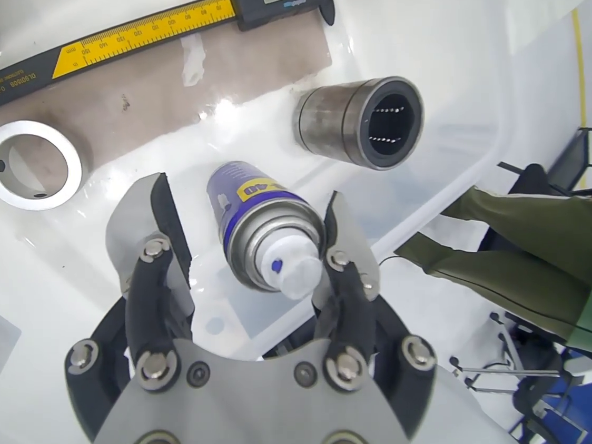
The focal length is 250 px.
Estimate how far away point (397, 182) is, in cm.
16.6
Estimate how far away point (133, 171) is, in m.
0.165
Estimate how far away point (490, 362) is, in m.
2.161
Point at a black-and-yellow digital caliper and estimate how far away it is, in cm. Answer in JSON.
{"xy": [151, 30], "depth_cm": 14.0}
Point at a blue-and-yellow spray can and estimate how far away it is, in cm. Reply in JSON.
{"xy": [252, 226], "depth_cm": 10.1}
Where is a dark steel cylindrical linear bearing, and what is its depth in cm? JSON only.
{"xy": [342, 122], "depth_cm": 14.0}
